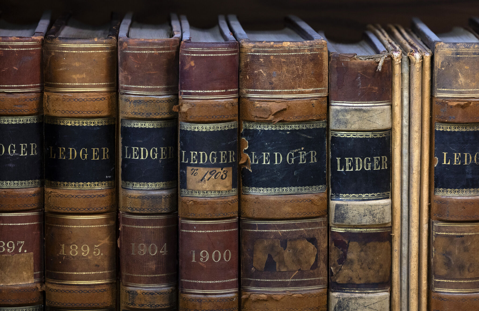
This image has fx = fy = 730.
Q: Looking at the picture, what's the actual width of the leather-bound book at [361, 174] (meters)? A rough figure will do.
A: Roughly 0.06 m.
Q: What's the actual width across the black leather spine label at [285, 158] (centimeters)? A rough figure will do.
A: Roughly 8 cm.
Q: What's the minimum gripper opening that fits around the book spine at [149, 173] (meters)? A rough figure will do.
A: Roughly 0.05 m.
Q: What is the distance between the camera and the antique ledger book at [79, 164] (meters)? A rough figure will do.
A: Roughly 0.72 m.
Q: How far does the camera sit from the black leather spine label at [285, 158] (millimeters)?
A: Roughly 716 mm.
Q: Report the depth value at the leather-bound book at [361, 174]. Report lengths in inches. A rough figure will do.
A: Roughly 28 in.
